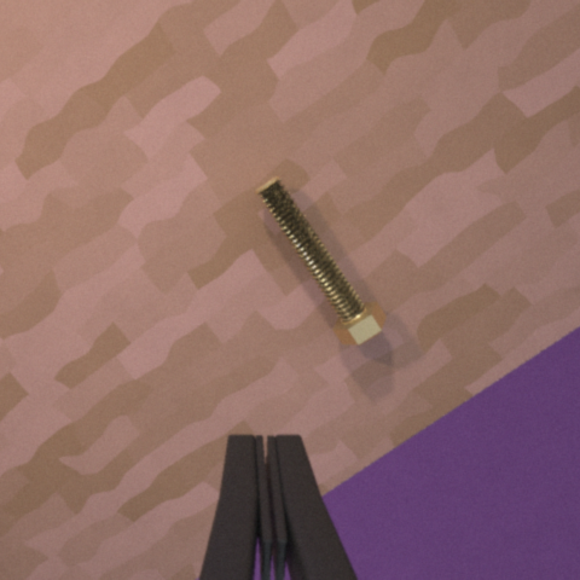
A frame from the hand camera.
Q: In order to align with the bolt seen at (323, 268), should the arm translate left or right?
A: right
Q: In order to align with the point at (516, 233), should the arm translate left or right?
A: right
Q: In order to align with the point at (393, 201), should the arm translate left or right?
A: right
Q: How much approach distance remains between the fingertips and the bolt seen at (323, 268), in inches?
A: 7.9
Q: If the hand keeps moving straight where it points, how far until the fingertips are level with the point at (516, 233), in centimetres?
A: 22.5
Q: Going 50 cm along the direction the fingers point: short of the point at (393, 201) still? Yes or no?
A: No.
